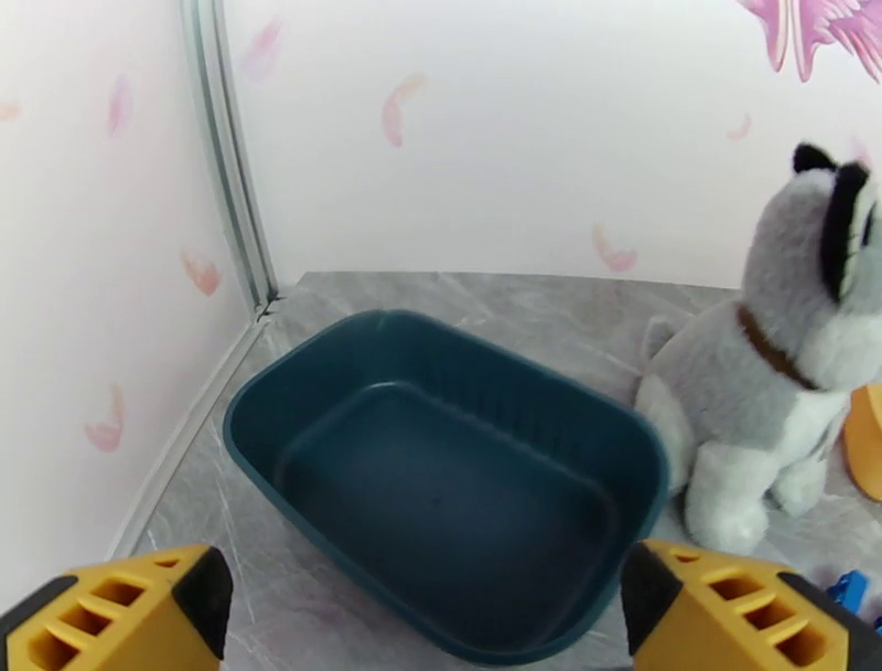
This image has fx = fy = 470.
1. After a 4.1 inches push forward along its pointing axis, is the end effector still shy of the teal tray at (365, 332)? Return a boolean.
true
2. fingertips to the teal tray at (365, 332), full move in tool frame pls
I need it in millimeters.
left 47 millimeters, then down 63 millimeters, then forward 249 millimeters
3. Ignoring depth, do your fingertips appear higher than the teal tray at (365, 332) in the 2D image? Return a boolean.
false
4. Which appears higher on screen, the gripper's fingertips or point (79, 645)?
the gripper's fingertips
